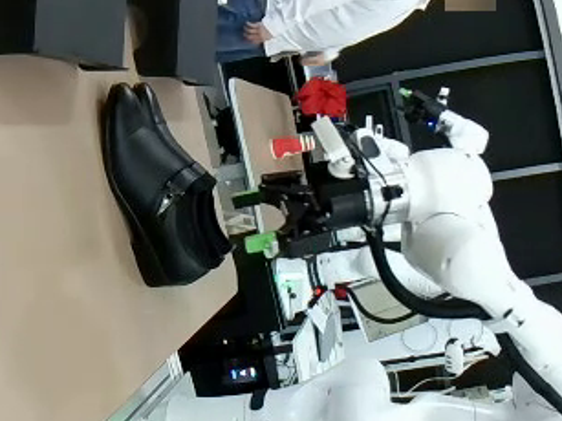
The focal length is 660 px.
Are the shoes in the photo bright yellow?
No, the shoes are not bright yellow; they are black.
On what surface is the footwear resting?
A light brown tabletop
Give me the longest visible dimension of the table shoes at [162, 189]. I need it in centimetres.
The span of the table shoes at [162, 189] along its longest direction is 26.7 cm.
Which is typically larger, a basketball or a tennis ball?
A basketball
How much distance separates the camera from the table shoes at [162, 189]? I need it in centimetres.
The camera sees the table shoes at [162, 189] at a depth of 80.2 cm.
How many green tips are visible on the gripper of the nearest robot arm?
There are two green tips on the gripper.
